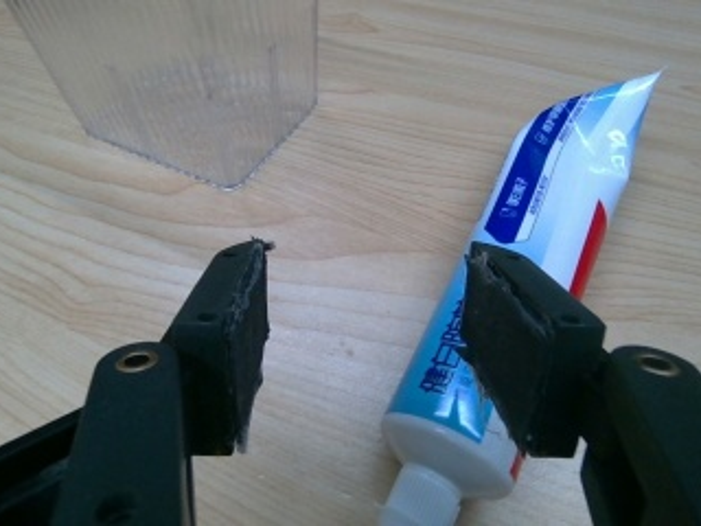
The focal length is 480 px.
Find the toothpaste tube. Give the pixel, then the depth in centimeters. (561, 196), 16 cm
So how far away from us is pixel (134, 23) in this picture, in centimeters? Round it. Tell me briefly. Depth: 16 cm.
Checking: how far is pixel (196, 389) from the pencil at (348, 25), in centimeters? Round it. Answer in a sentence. I don't see any pencil in this image.
